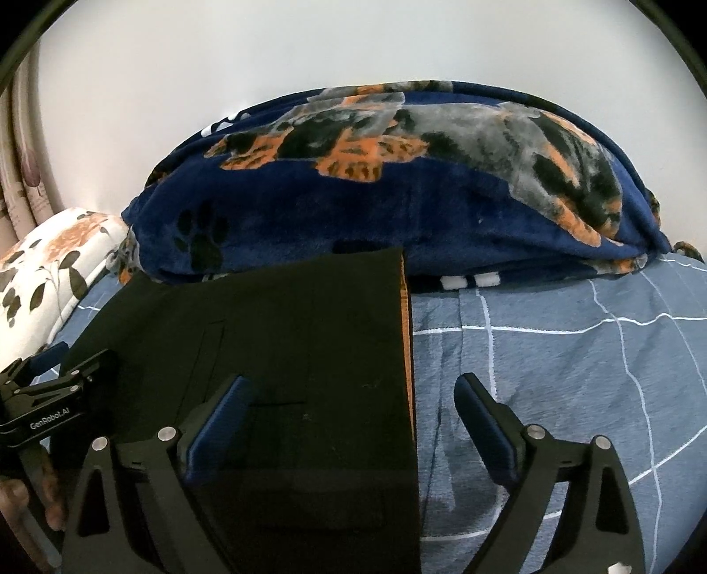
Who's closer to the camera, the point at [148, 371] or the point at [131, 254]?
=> the point at [148, 371]
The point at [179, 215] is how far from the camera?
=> 21.6 cm
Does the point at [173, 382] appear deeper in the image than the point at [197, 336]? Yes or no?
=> no
